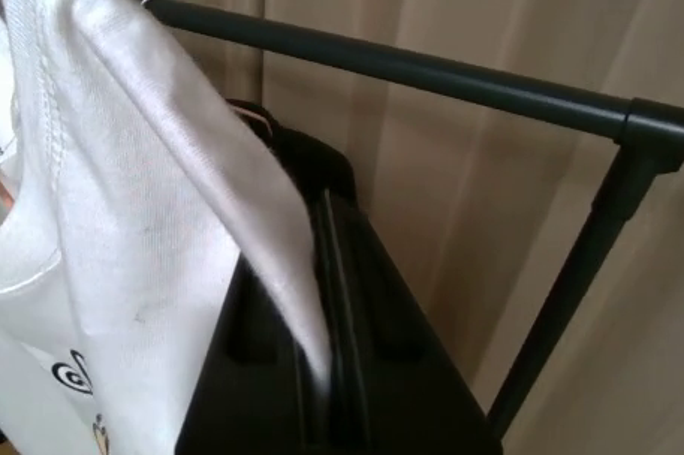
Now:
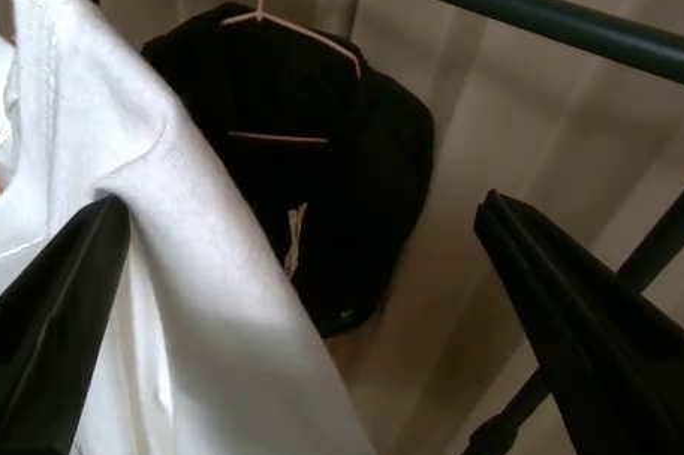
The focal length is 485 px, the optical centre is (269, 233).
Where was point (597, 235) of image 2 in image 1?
[526, 252]
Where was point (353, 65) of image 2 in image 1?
[265, 126]
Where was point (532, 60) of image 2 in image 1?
[435, 97]
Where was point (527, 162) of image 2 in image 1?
[449, 191]
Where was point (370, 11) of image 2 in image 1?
[275, 66]
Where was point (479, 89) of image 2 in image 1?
[392, 128]
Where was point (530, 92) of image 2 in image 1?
[439, 126]
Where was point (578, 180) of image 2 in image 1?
[498, 203]
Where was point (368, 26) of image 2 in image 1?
[276, 81]
